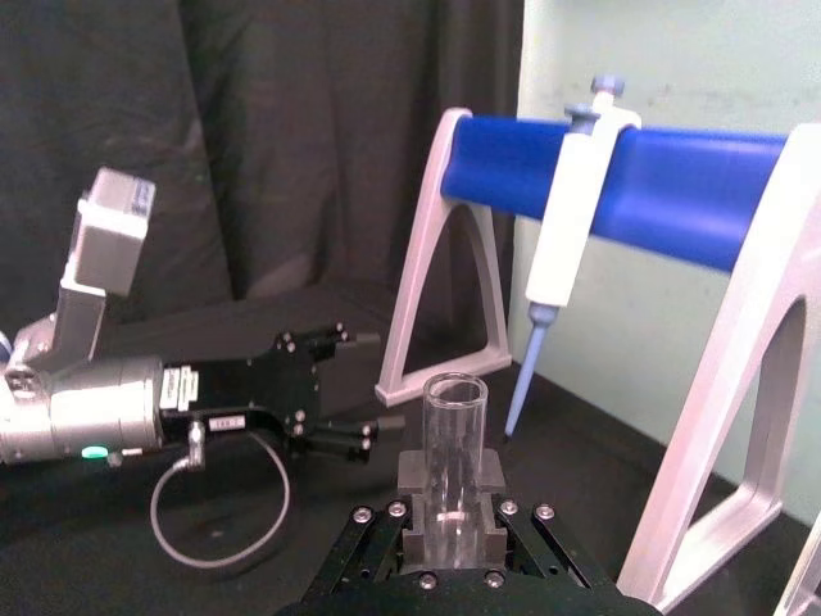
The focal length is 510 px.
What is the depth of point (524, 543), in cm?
12.9
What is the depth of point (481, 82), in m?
0.778
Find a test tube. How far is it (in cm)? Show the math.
Position in the image: (457, 544)
Endpoints: (426, 470), (479, 470)
Apparent span = 479 - 426 = 53 px
Actual span: about 1.5 cm
Depth = focal length * actual span / apparent span = 510 * 1.5 / 53 = 14.4 cm
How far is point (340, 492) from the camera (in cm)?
40.0
